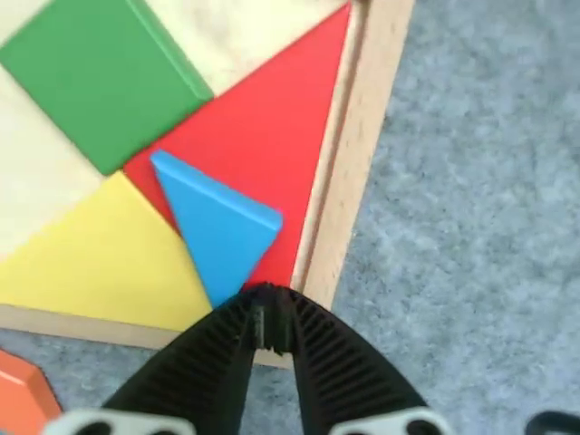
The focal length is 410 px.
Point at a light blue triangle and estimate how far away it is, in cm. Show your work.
Pixel: (222, 231)
Edge pixels: (179, 232), (254, 200)
Apparent size = √((254 - 179)² + (232 - 200)²) = 82 px
Physical size ≈ 2.0 cm
Distance = focal length · physical size / apparent size = 410 · 2.0 / 82 = 10.0 cm
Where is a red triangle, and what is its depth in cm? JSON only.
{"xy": [273, 136], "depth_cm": 9.9}
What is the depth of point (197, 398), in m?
0.081
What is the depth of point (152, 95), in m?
0.094
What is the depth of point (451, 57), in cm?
9.9
